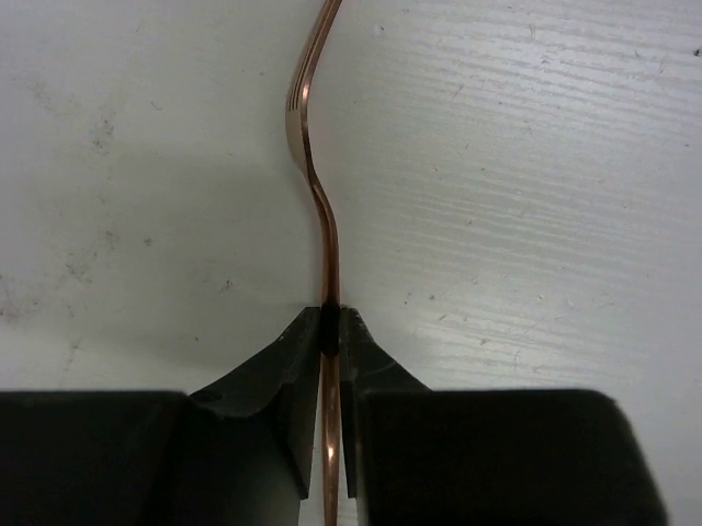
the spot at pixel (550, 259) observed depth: 145 mm
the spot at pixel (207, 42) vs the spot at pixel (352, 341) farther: the spot at pixel (207, 42)
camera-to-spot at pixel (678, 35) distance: 125 mm
